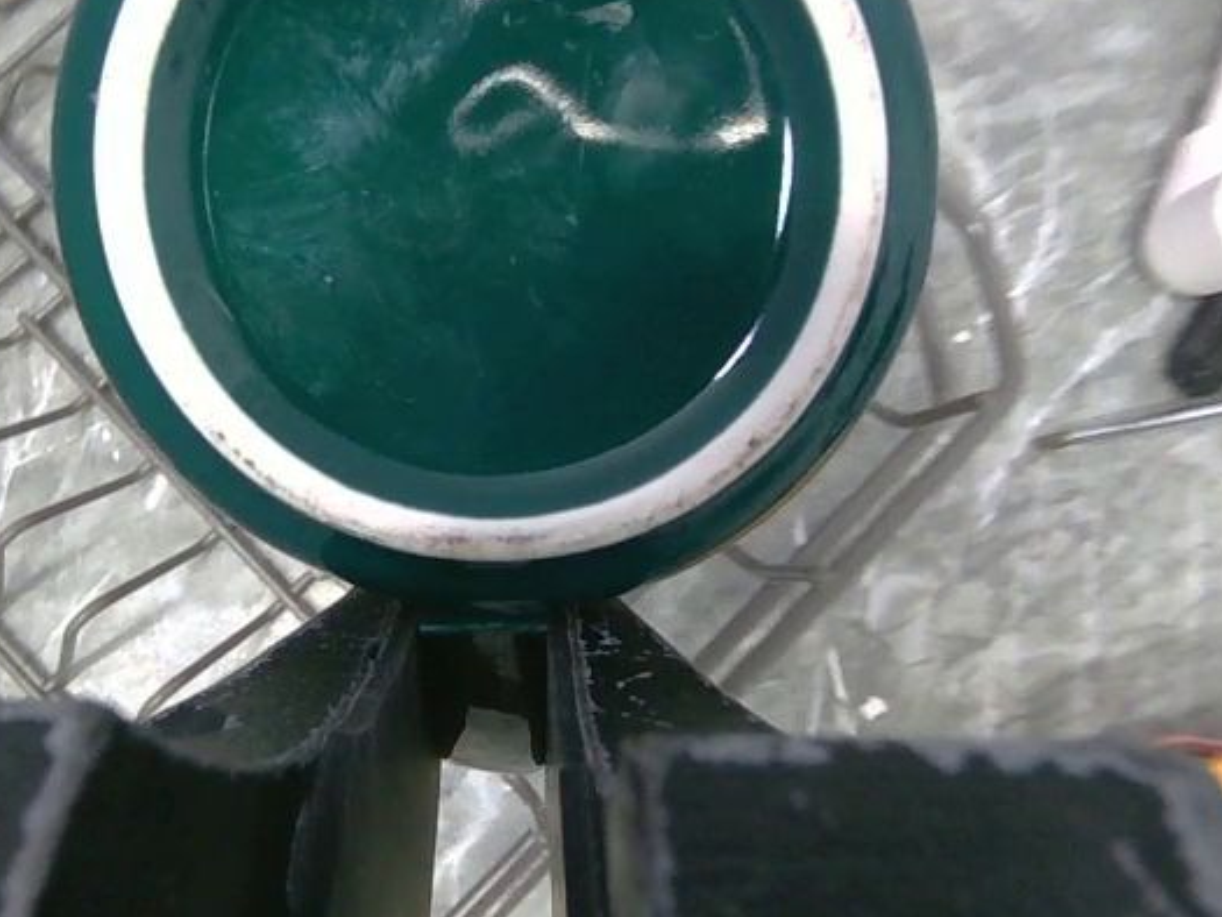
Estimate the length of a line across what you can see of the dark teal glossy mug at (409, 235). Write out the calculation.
True span ≈ 7.7 cm
Edges: (61, 235), (929, 235)
Span in pixels = 929 - 61 = 868 px
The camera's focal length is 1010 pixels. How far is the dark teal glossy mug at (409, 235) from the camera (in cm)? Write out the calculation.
Depth = focal length * true span / span in pixels = 1010 * 7.7 / 868 = 9.0 cm
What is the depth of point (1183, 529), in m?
0.321
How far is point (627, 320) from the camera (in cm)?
9.5
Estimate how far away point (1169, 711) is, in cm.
31.2
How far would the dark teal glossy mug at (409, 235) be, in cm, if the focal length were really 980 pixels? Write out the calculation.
Depth = focal length * true span / span in pixels = 980 * 7.7 / 868 = 8.7 cm
